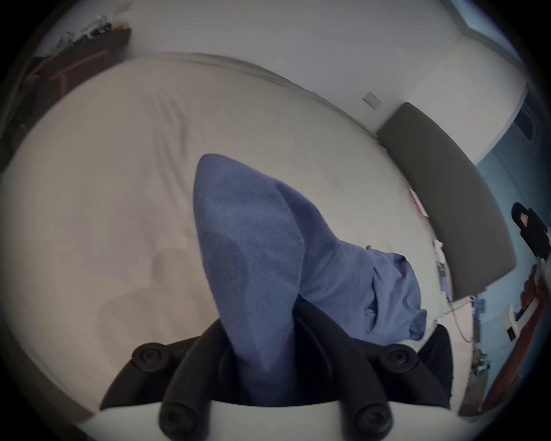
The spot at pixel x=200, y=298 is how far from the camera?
~5.6in.

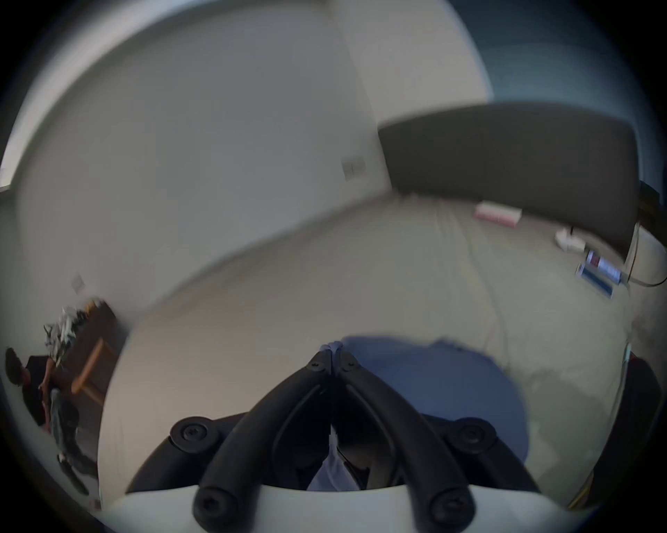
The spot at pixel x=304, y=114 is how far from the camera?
~37.0in.

